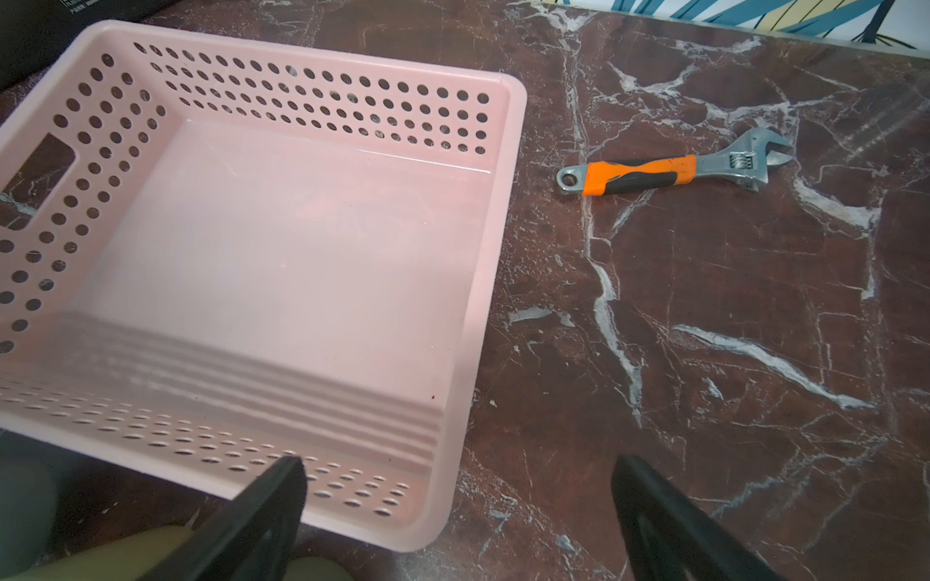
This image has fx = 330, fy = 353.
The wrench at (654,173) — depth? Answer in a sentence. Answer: The camera is separated from the wrench at (654,173) by 10.7 in.
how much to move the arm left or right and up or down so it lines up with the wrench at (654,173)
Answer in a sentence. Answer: Getting the TCP in line with the wrench at (654,173) takes 6.4 in right and 1.8 in up.
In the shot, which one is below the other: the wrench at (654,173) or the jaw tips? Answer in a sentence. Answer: The jaw tips appear below the wrench at (654,173) in the shot.
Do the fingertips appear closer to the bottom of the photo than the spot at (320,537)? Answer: No.
